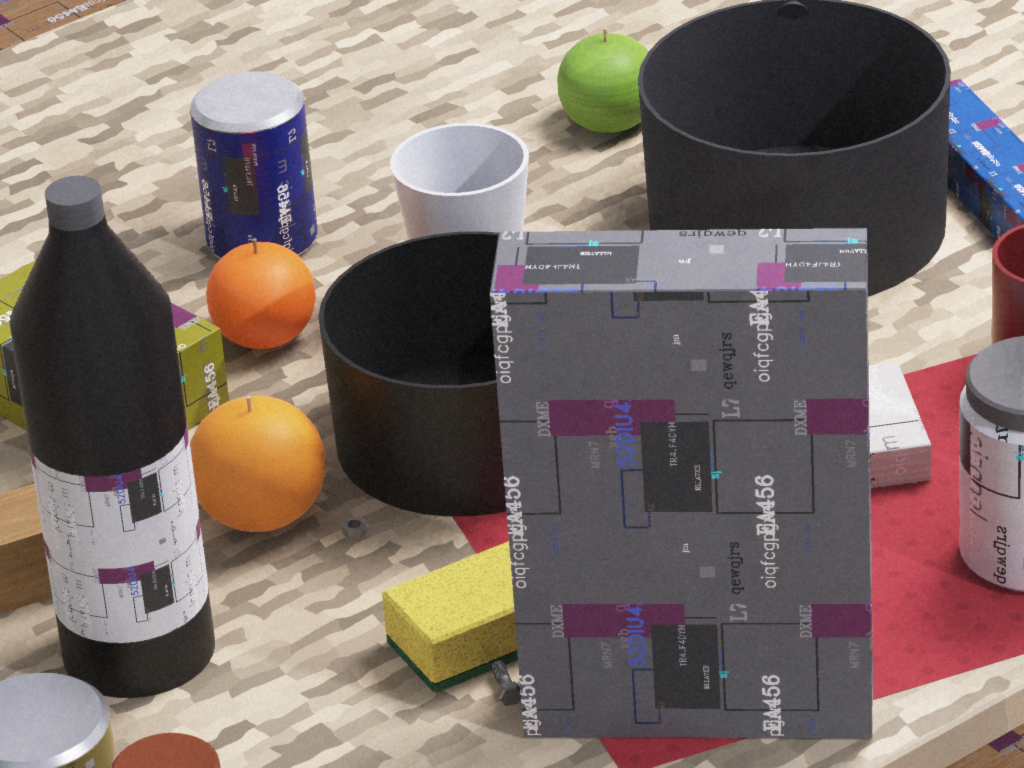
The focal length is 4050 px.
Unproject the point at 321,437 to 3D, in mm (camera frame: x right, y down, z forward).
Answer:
(-117, 33, 2493)

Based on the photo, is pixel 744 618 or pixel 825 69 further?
pixel 825 69

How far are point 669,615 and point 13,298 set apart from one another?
1.832ft

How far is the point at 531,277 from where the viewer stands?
2.08 metres

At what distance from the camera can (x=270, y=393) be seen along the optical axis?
2536mm

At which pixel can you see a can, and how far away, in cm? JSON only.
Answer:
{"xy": [254, 163], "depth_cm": 260.7}

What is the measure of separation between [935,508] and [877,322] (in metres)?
0.20

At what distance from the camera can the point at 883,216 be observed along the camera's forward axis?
2555 mm

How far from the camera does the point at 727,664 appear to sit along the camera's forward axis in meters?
2.20

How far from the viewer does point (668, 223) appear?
260.0 centimetres

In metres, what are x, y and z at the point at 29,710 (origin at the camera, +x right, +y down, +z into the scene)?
(-0.266, 0.180, 2.234)

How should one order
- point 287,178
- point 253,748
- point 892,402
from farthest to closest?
point 287,178
point 892,402
point 253,748

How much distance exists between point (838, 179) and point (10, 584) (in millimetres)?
577

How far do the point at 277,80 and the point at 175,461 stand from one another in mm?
476

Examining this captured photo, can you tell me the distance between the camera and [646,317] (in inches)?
81.73

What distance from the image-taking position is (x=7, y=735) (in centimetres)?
221.7

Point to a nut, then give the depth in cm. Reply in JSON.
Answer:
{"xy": [354, 528], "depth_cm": 240.2}

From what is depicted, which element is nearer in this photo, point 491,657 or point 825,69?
point 491,657

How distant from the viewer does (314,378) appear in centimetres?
254.7
